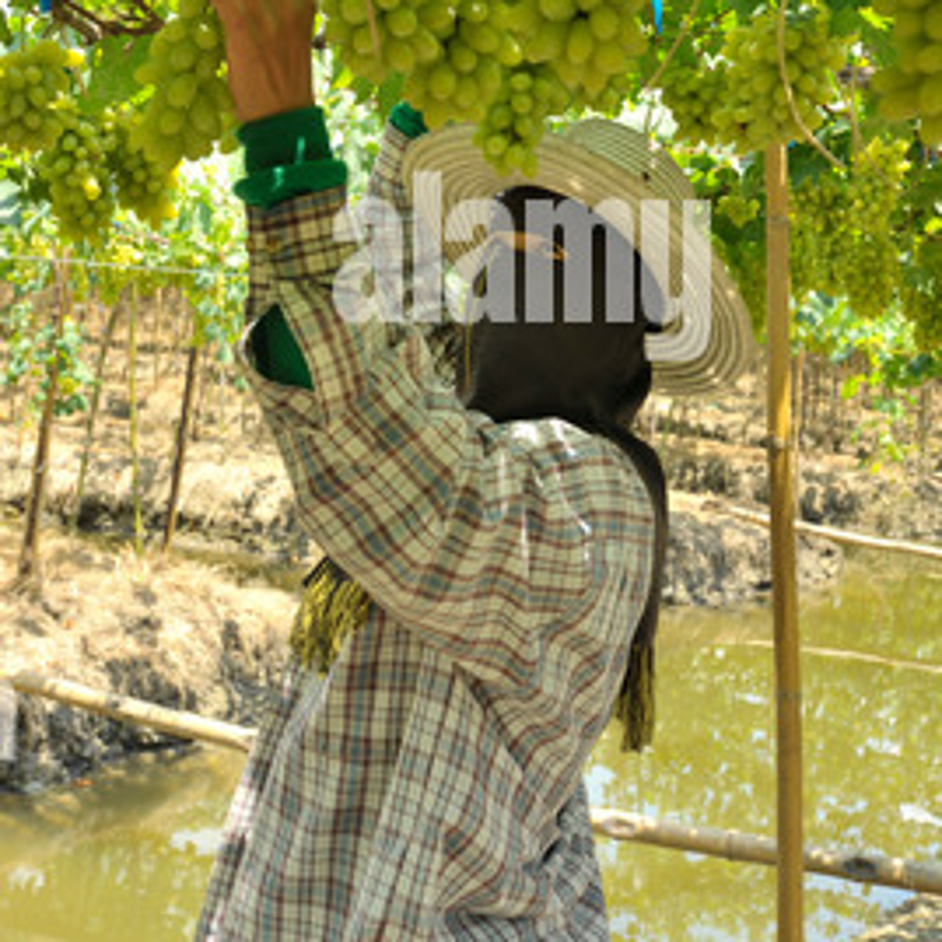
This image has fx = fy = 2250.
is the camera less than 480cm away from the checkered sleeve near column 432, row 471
Yes
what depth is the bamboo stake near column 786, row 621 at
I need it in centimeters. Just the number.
316
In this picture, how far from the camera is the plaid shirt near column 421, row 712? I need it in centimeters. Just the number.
228
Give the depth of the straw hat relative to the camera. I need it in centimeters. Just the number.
249
